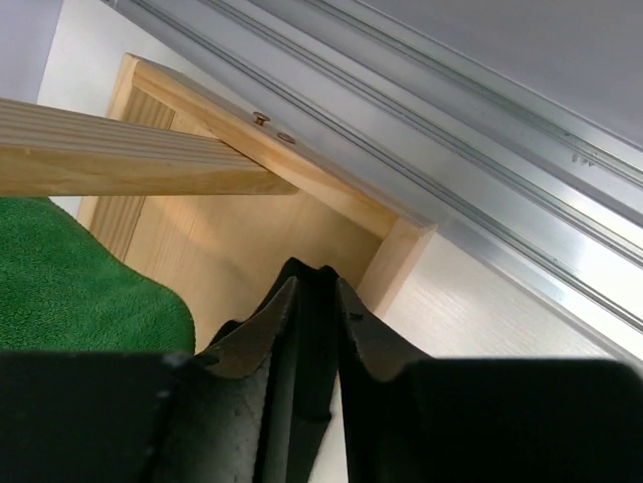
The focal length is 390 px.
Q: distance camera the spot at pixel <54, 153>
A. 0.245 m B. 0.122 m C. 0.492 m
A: B. 0.122 m
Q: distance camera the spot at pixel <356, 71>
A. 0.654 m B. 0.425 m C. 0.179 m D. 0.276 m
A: D. 0.276 m
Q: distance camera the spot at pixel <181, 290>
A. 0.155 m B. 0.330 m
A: B. 0.330 m
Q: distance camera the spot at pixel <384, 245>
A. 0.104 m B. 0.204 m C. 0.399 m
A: B. 0.204 m
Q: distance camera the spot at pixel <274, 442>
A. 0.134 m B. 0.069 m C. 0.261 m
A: B. 0.069 m
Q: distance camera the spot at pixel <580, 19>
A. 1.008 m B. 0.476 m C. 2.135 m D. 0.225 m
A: D. 0.225 m
